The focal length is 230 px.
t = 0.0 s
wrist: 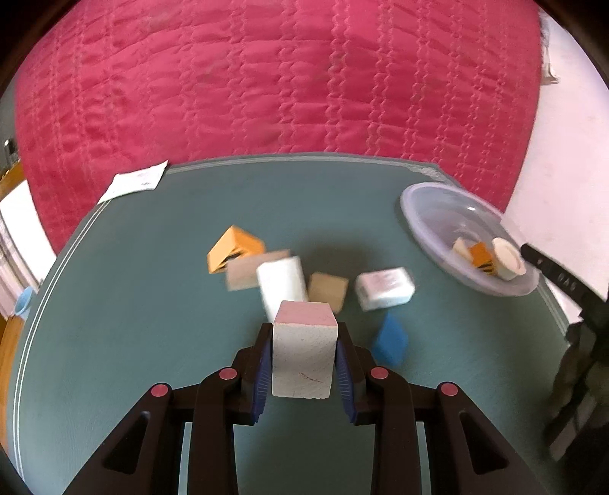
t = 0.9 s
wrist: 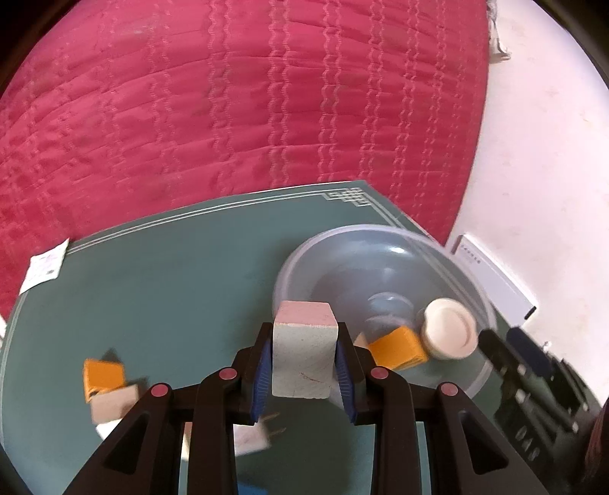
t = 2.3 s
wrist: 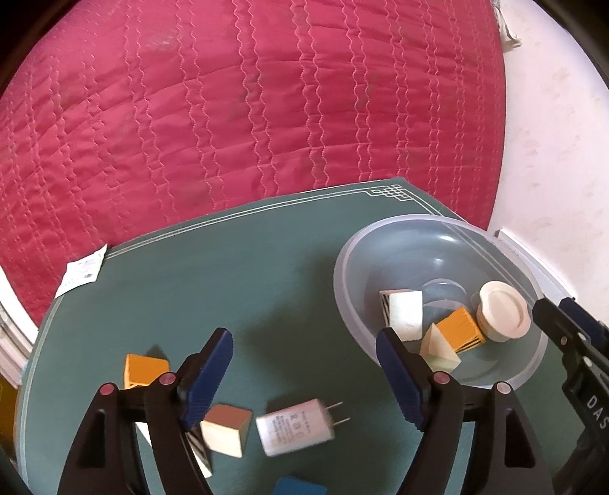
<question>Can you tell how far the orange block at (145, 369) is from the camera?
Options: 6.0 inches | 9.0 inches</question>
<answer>6.0 inches</answer>
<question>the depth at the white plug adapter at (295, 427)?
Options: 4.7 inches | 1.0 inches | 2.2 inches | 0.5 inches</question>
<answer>4.7 inches</answer>
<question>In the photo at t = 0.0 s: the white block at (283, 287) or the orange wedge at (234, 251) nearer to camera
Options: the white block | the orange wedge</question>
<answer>the white block</answer>
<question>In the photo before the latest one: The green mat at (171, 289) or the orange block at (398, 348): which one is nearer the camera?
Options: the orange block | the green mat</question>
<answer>the orange block</answer>
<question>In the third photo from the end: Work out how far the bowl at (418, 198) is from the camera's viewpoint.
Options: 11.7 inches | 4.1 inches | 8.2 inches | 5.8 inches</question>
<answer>11.7 inches</answer>
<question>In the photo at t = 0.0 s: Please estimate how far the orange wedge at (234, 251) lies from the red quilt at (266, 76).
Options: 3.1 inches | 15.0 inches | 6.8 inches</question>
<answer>15.0 inches</answer>
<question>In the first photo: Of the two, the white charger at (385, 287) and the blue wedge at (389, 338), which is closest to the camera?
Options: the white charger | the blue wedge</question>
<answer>the blue wedge</answer>
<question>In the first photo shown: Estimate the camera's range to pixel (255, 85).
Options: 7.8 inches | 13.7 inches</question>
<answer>13.7 inches</answer>
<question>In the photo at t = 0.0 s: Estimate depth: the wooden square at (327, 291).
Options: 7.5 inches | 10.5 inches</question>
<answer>7.5 inches</answer>
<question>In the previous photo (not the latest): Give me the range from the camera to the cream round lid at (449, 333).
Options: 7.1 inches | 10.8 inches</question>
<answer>7.1 inches</answer>
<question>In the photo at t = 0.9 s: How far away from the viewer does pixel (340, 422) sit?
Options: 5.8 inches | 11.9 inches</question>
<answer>5.8 inches</answer>
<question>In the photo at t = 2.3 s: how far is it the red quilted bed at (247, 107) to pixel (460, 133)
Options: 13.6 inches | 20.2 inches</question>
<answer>20.2 inches</answer>
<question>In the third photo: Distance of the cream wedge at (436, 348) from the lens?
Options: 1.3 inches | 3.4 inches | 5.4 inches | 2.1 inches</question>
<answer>5.4 inches</answer>
